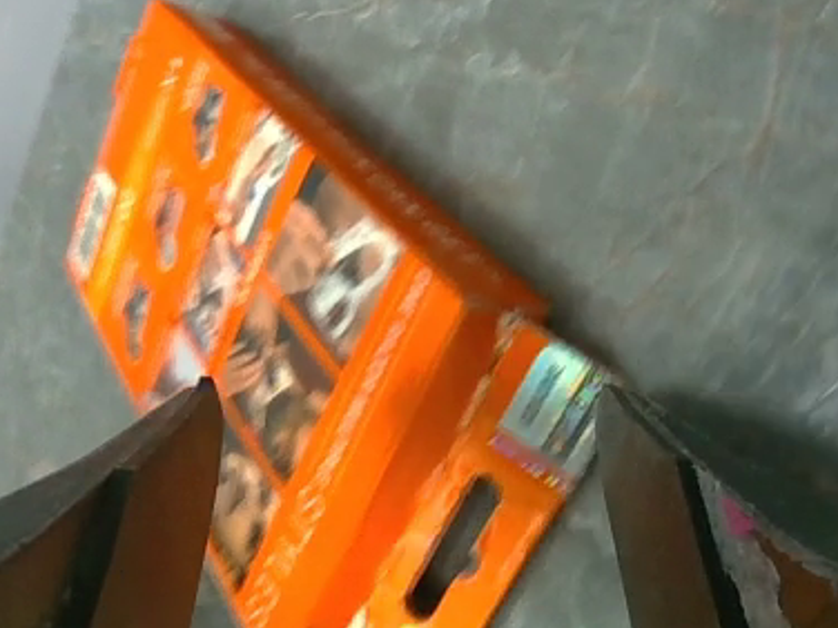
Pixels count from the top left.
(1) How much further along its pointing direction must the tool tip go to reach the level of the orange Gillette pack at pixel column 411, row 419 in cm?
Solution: 0.6 cm
